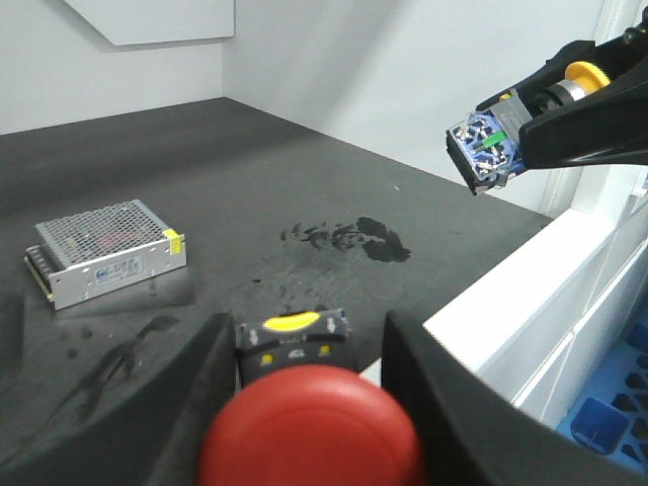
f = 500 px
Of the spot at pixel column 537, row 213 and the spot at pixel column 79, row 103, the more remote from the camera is the spot at pixel column 79, row 103.
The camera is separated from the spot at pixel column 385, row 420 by 9 centimetres.
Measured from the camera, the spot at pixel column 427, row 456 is 9 centimetres away.
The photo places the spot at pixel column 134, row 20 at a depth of 89 centimetres.
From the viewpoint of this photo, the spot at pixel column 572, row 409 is 137 centimetres away.
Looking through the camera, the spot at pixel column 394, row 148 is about 84 centimetres away.
